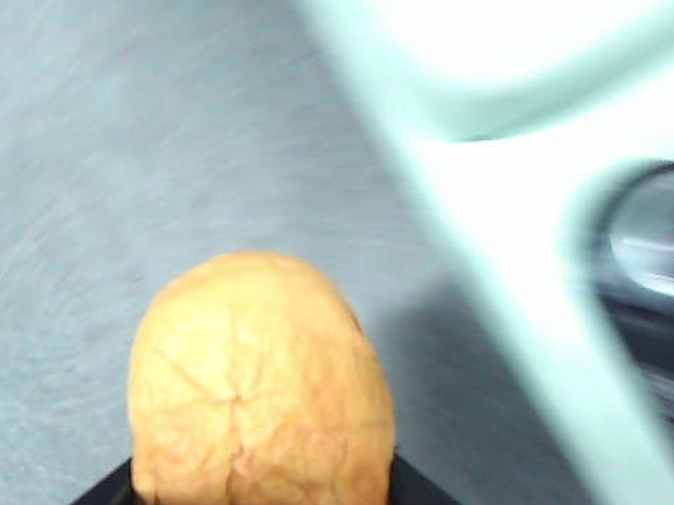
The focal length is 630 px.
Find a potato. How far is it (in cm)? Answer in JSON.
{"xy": [262, 407], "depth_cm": 9.9}
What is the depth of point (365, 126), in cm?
23.5
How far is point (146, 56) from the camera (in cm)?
24.7
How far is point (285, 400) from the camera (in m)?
0.099
